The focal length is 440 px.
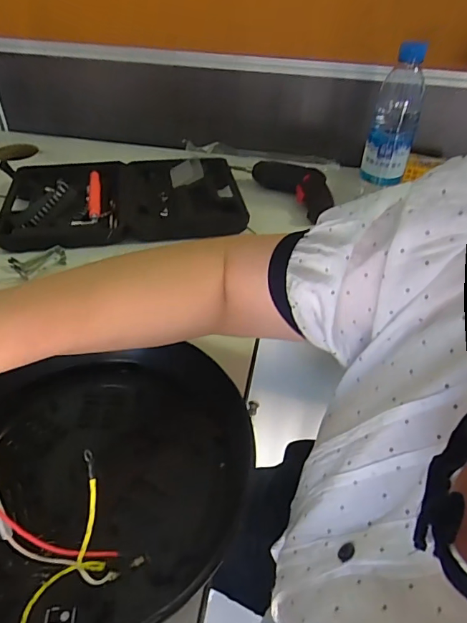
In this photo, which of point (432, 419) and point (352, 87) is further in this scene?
point (352, 87)

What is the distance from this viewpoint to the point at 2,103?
2.758ft

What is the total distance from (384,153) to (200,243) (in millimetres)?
387

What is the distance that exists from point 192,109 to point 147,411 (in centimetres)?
64.0

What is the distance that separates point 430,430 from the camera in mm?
237

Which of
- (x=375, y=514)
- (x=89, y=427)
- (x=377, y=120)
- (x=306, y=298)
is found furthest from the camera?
(x=377, y=120)

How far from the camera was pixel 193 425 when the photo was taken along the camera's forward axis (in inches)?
14.97

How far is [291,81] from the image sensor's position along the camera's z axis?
72.5 centimetres

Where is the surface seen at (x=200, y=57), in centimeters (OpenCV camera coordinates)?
(-5.4, -42.3, 73.0)

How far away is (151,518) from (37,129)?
833 mm

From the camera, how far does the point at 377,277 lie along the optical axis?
286 mm

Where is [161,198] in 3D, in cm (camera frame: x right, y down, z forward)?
(-11.1, -17.4, 67.6)

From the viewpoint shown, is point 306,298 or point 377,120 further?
point 377,120

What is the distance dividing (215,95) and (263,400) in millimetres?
585

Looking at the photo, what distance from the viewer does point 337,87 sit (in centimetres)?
73.1

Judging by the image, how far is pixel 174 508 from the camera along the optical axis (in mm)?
331

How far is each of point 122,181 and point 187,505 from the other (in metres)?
0.53

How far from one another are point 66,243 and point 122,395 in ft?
0.89

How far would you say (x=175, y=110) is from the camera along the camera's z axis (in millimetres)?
835

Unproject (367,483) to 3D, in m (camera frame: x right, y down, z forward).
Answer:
(0.078, 0.100, 0.256)

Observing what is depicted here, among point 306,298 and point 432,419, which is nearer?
point 432,419

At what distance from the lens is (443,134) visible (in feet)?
2.41

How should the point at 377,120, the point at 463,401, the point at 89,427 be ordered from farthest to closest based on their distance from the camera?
the point at 377,120 → the point at 89,427 → the point at 463,401
